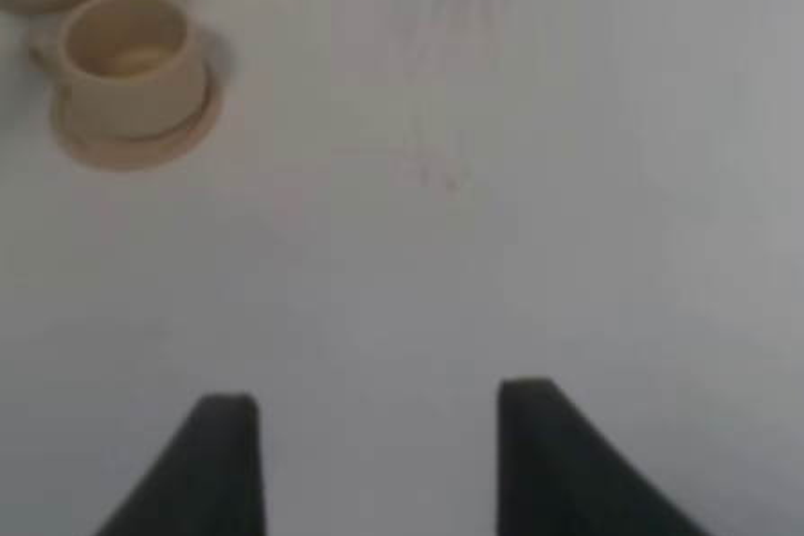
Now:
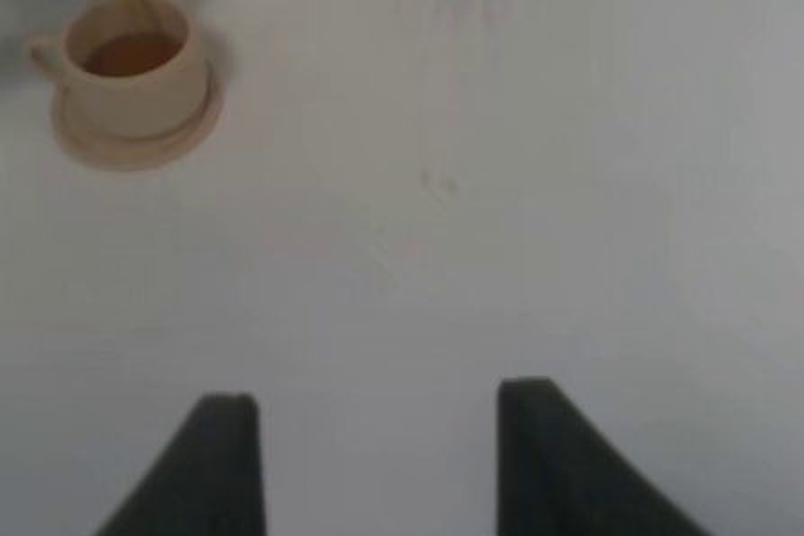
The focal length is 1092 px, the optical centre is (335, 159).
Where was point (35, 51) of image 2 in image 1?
[34, 50]
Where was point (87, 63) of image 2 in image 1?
[86, 63]
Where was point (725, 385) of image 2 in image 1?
[723, 384]
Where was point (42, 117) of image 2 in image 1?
[41, 117]
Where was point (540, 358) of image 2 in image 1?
[538, 357]
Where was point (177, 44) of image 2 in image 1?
[175, 43]
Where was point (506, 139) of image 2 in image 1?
[504, 138]
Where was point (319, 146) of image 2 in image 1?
[317, 146]
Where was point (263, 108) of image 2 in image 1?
[262, 108]
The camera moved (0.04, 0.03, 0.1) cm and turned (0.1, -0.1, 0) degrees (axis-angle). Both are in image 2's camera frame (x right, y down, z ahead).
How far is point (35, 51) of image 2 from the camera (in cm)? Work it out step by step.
Match in image 1: (34, 50)
Lens distortion: small
Without the rotation = (34, 50) rotated by (-0.1, 0.1, 0) degrees = (36, 52)
Shift in x = 36 - 35 = 1 px, too small to triangulate
Depth by eye ≈ 48.4 cm
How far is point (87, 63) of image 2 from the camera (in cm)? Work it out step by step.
Match in image 1: (86, 63)
Lens distortion: small
Without the rotation = (86, 63) rotated by (-0.1, 0.1, 0) degrees = (88, 65)
Shift in y = 65 - 63 = 2 px, too small to triangulate
Depth by eye ≈ 46.4 cm
